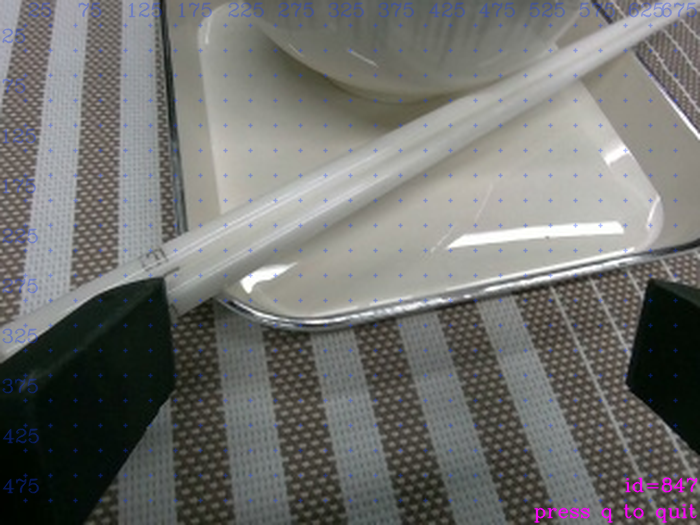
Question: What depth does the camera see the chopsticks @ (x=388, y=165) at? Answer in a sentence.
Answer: Seen from the camera, the chopsticks @ (x=388, y=165) lie at a depth of 12.5cm.

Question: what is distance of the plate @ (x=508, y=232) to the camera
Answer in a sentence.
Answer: The plate @ (x=508, y=232) lies at roughly 13.8cm from the camera.

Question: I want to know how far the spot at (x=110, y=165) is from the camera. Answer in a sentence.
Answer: The picture puts the spot at (x=110, y=165) at a depth of 14.0cm.

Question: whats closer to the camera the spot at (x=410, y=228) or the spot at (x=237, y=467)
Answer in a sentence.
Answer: Comparing the spot at (x=410, y=228) and the spot at (x=237, y=467), the smaller distance from the camera belongs to the spot at (x=237, y=467).

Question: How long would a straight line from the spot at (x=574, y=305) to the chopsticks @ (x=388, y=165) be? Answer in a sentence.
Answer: Measured in 3D, the distance from the spot at (x=574, y=305) to the chopsticks @ (x=388, y=165) is 6.4cm.

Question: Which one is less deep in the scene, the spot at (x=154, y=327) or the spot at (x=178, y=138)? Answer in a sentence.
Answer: Comparing the spot at (x=154, y=327) and the spot at (x=178, y=138), the smaller distance from the camera belongs to the spot at (x=154, y=327).

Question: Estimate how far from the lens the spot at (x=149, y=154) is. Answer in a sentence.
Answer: In this image, the depth of the spot at (x=149, y=154) is roughly 14.3cm.

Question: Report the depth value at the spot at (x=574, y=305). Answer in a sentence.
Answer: The estimated depth of the spot at (x=574, y=305) from the camera is 13.0cm.

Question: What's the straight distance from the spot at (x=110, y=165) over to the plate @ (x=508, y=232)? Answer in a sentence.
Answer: As the crow flies, the spot at (x=110, y=165) to the plate @ (x=508, y=232) is 11.8cm.

